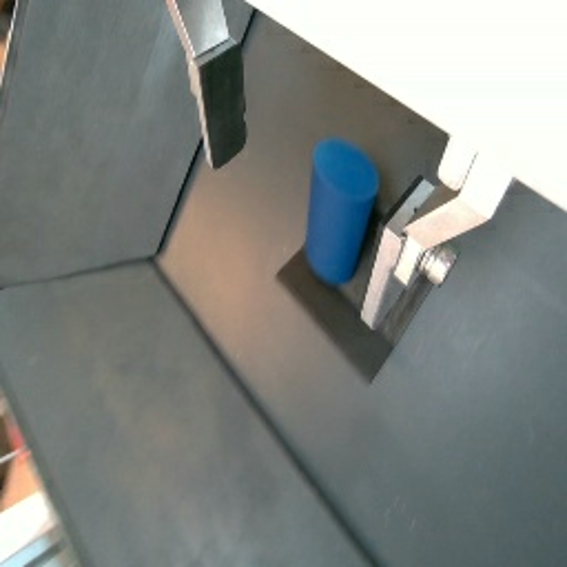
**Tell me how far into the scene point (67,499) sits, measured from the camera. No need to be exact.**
Roughly 14 inches from the viewpoint.

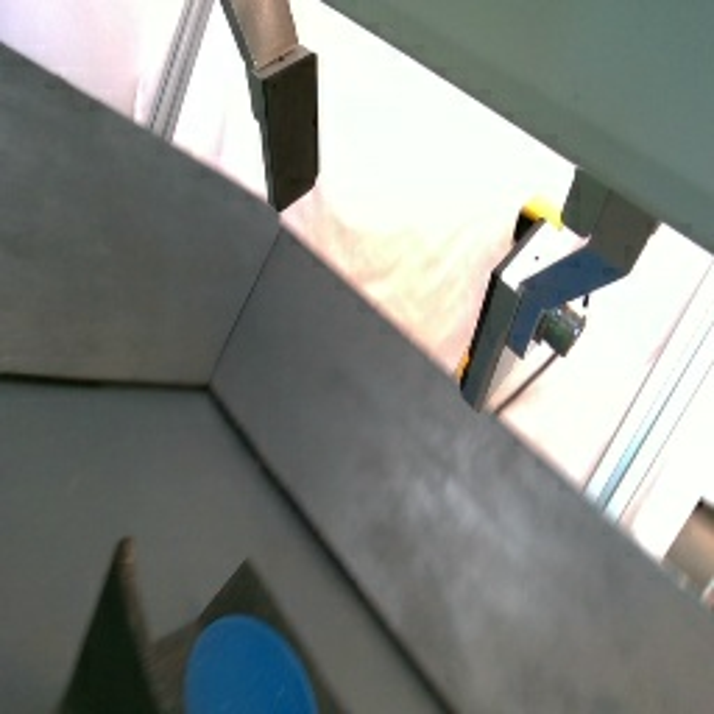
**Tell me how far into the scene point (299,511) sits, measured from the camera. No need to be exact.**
Roughly 16 inches from the viewpoint.

